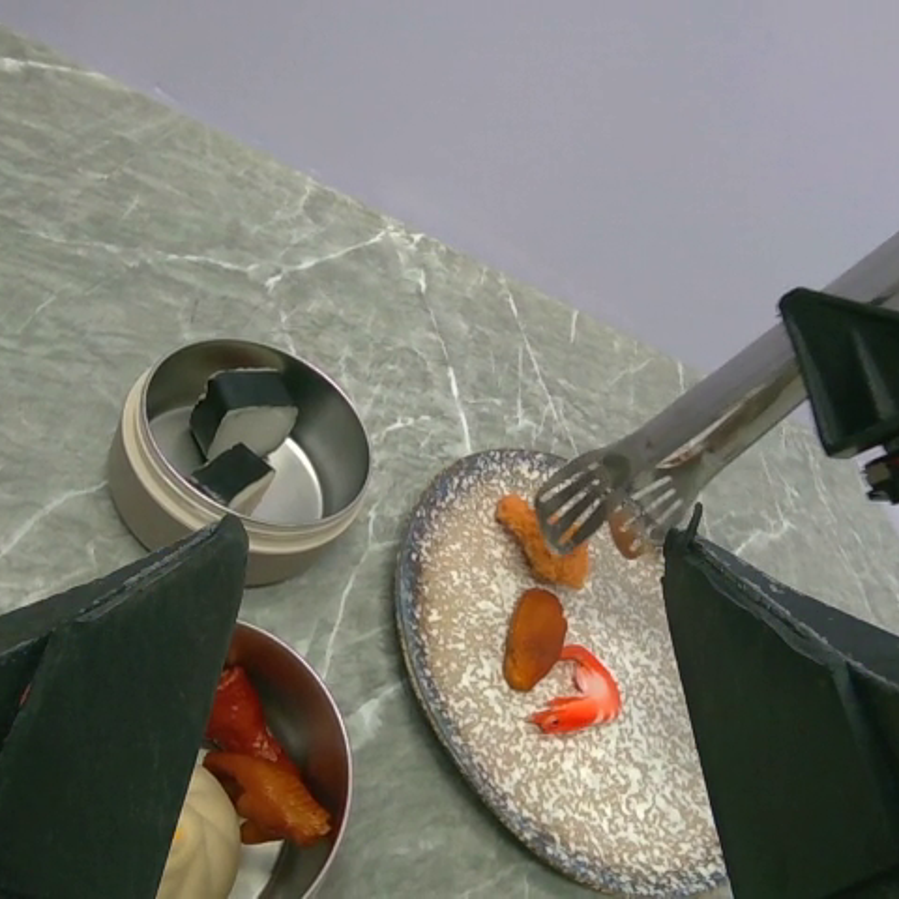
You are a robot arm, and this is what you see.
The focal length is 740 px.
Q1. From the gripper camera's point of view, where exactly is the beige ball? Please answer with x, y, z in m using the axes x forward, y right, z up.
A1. [0.234, -0.088, -0.125]

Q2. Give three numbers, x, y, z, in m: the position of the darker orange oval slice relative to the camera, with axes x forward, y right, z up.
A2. [0.400, 0.030, -0.100]

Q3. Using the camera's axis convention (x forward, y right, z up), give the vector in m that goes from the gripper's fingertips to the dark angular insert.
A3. [0.199, -0.108, 0.033]

